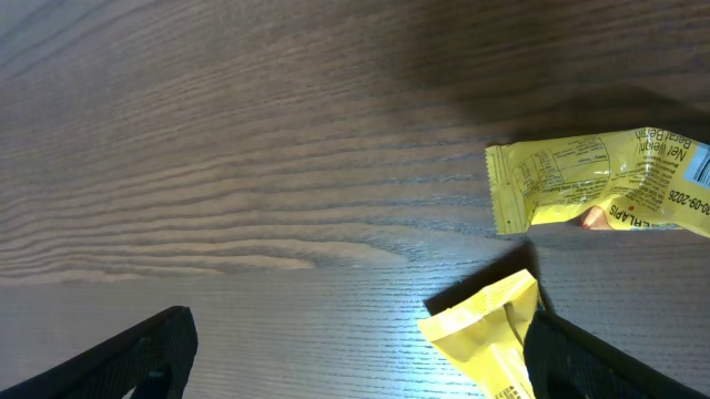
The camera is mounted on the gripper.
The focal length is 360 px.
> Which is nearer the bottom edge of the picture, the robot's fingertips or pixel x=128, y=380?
pixel x=128, y=380
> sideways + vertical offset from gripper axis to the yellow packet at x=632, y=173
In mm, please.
right by 112 mm and up by 18 mm
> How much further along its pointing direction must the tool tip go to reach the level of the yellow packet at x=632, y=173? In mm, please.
64 mm
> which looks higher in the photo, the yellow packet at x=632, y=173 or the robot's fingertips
the yellow packet at x=632, y=173
